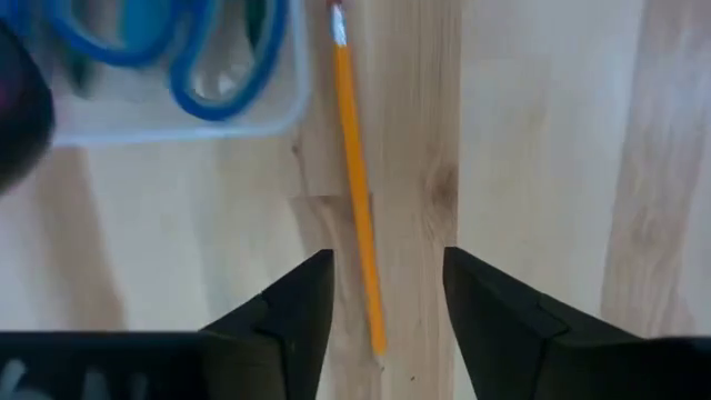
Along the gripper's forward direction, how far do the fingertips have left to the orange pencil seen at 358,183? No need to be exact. 3 in
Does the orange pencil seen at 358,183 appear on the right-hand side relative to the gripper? no
